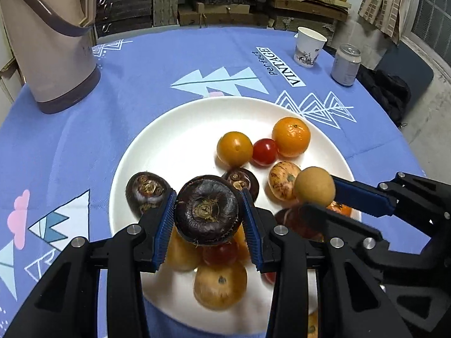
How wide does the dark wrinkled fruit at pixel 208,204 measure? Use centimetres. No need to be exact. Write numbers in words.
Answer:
four centimetres
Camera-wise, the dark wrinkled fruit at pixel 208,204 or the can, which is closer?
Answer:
the dark wrinkled fruit
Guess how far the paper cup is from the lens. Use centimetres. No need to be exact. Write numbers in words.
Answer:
thirty-four centimetres
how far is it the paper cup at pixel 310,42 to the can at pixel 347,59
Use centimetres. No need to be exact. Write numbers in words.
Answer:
nine centimetres
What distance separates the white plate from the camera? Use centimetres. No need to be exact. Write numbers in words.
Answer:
twenty-two centimetres
